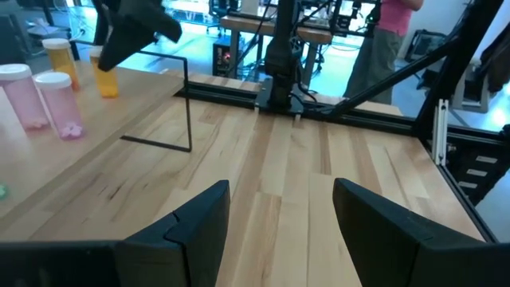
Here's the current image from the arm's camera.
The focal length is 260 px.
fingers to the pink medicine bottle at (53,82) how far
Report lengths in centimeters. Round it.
24

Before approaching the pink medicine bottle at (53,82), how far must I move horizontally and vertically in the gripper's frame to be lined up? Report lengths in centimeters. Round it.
left 19, then up 3

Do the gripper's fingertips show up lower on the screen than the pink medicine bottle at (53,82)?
yes

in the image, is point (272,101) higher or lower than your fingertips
higher

